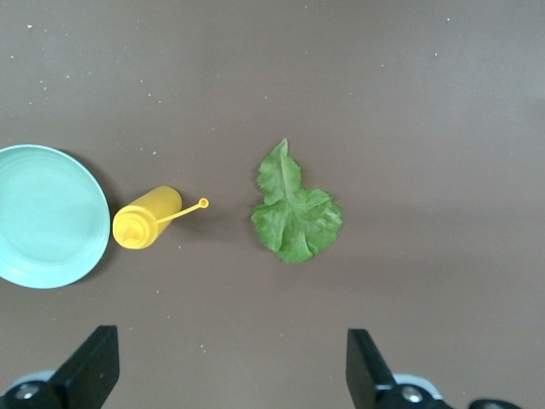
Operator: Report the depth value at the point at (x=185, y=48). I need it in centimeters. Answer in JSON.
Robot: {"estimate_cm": 50.0}
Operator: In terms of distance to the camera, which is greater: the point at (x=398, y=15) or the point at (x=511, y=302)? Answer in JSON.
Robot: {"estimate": "point at (x=511, y=302)"}
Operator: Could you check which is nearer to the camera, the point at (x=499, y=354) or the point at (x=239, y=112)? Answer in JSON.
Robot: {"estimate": "point at (x=239, y=112)"}
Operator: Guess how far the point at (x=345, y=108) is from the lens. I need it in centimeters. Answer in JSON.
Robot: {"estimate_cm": 52.5}
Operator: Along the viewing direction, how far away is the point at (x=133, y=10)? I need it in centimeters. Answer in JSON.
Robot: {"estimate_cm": 48.8}
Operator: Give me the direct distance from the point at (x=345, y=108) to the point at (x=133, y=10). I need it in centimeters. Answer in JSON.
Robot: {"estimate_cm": 30.4}
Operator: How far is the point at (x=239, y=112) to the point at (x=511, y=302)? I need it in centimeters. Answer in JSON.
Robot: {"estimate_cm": 48.8}
